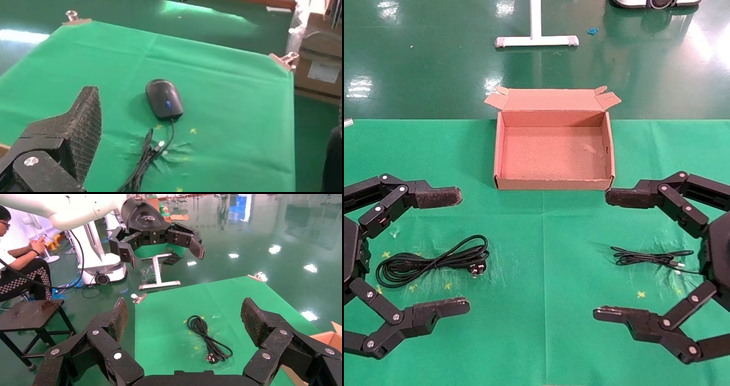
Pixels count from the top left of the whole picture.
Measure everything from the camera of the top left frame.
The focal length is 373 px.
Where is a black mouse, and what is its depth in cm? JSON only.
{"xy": [164, 98], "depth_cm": 68.9}
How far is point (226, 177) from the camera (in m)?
0.580
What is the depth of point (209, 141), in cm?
63.9
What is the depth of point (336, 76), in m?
1.852
